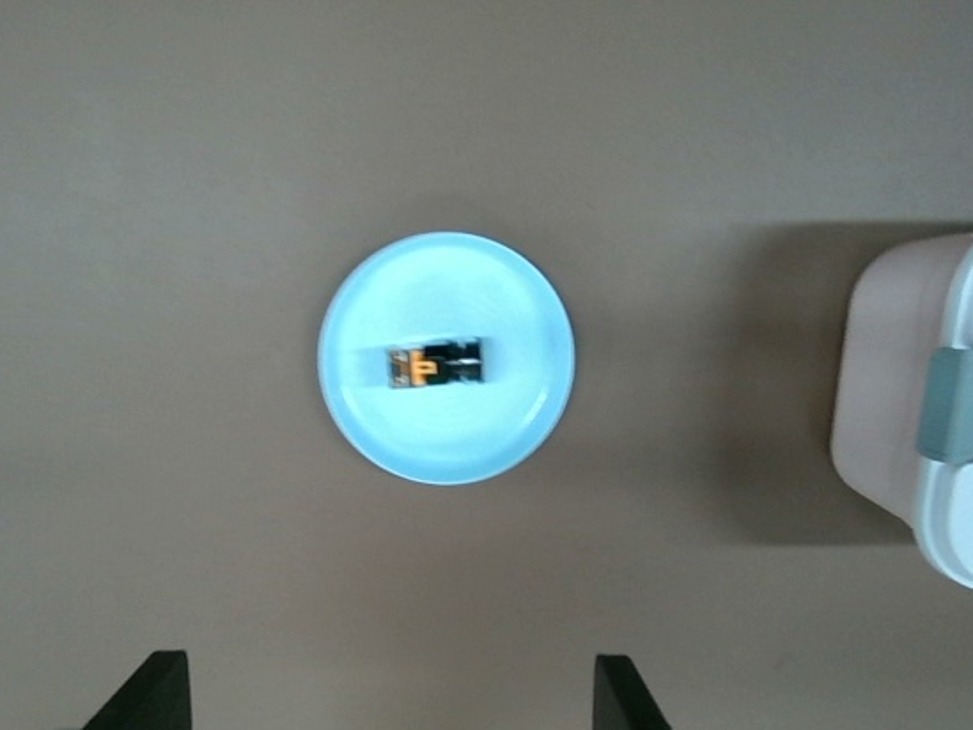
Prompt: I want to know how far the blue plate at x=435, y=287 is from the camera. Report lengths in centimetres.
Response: 50.9cm

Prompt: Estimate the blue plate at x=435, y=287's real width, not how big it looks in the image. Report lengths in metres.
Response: 0.187m

